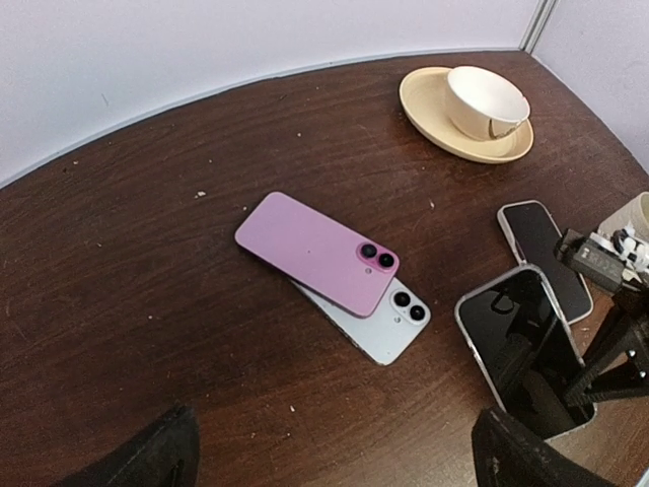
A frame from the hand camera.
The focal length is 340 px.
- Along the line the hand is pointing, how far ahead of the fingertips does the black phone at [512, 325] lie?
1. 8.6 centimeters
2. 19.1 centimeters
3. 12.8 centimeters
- 3. 12.8 centimeters
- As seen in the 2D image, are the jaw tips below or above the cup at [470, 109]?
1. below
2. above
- 1. below
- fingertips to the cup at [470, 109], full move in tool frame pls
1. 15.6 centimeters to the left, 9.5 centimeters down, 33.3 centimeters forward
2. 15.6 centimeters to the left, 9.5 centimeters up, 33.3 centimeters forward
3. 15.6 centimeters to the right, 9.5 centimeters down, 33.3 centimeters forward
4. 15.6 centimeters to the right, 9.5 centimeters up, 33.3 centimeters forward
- 4. 15.6 centimeters to the right, 9.5 centimeters up, 33.3 centimeters forward
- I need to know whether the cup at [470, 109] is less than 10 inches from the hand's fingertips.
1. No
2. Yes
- 1. No
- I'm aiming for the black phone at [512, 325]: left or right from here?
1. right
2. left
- 1. right
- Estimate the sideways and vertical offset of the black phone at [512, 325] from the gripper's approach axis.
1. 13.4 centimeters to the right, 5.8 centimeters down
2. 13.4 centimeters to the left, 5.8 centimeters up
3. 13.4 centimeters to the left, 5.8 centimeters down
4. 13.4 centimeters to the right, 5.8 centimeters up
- 1. 13.4 centimeters to the right, 5.8 centimeters down
